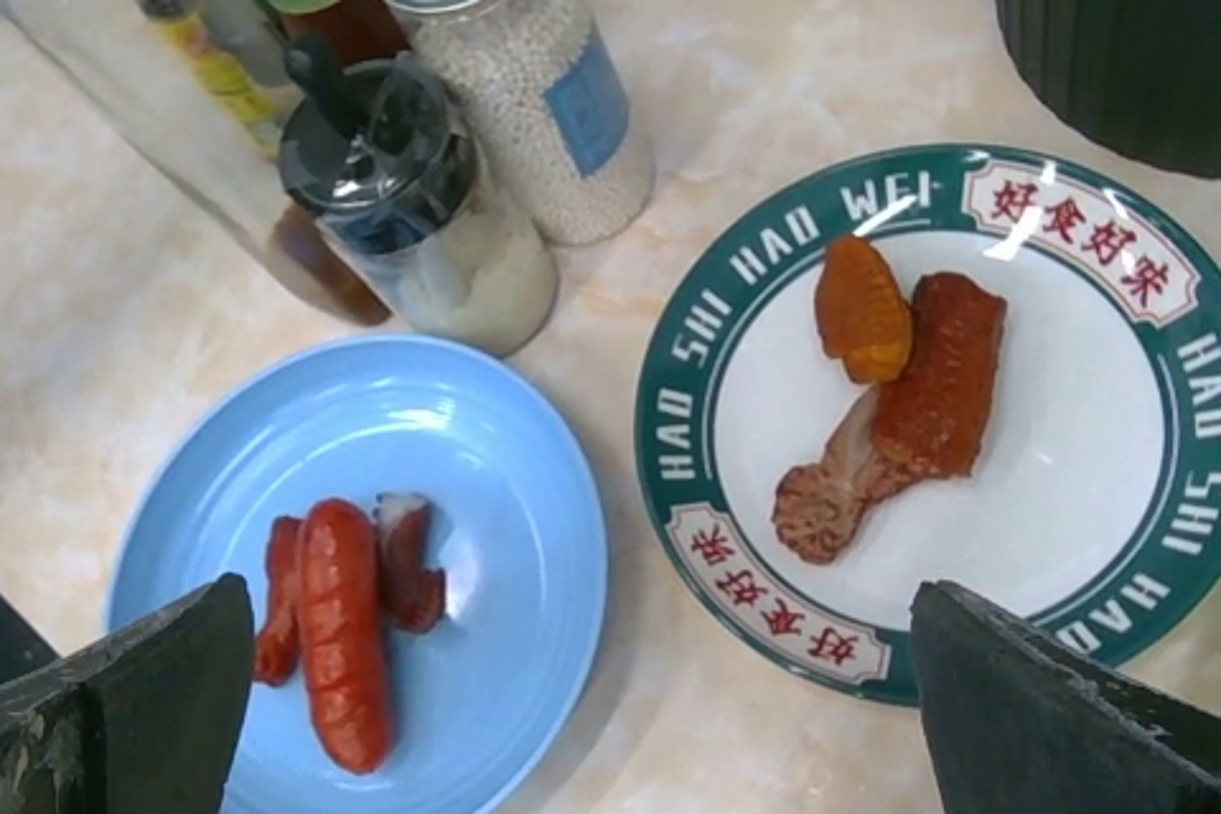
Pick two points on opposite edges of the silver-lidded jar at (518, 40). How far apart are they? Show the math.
Actual size ~ 5.4 cm
Endpoints: (444, 78), (589, 5)
Size in pixels = sqrt((589 - 444)**2 + (78 - 5)**2) = 162 px
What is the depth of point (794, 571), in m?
0.368
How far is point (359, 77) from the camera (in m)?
0.365
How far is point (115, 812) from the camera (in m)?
0.105
